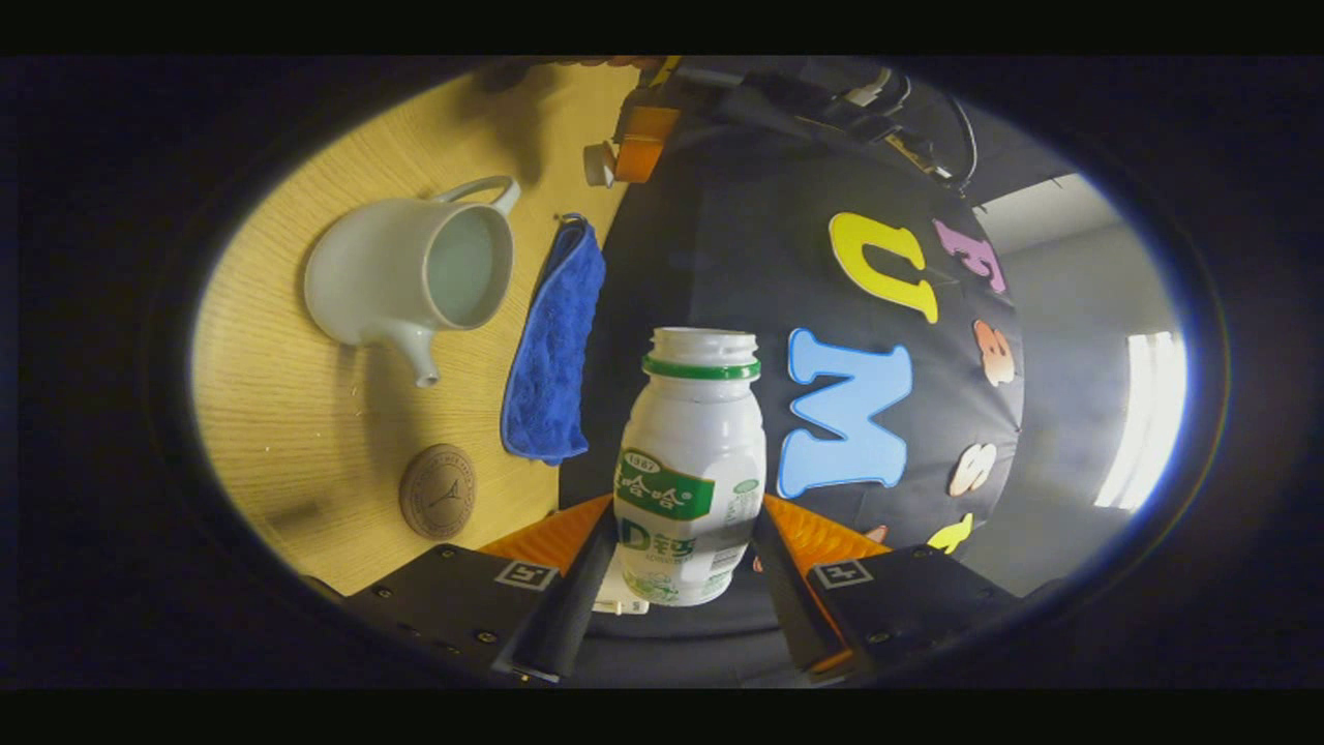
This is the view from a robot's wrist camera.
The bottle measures 5.4 centimeters across.
